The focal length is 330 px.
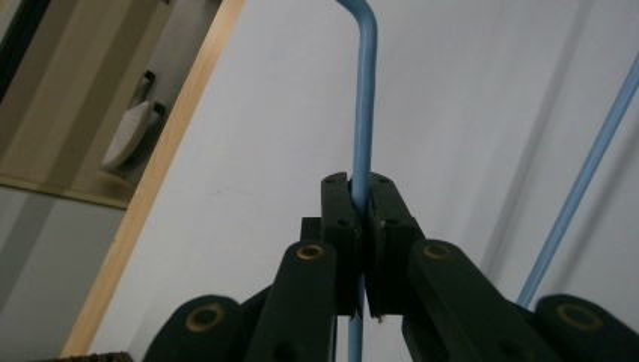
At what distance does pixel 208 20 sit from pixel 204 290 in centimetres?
173.0

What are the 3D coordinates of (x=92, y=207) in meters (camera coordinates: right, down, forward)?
(-0.828, 0.096, 1.183)

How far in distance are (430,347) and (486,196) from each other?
11.9cm

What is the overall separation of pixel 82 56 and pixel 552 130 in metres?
1.352

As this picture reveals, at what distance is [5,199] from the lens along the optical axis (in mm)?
1002

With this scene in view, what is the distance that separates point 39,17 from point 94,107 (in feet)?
0.967

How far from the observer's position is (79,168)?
3.792ft

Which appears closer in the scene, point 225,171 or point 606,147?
point 606,147

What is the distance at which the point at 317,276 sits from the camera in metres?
0.064

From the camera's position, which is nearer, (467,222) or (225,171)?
(467,222)

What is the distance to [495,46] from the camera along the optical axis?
0.597ft

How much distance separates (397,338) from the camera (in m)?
0.169

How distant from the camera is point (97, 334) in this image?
342 mm

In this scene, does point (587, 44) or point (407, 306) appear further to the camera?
point (587, 44)

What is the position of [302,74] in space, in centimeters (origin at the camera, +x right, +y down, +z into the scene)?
(-1.5, -8.7, 26.7)

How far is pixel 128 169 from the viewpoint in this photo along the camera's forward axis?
67.32 inches

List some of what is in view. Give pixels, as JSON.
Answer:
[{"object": "blue wire", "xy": [365, 91]}]

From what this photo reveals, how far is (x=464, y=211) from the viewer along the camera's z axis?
0.549 feet
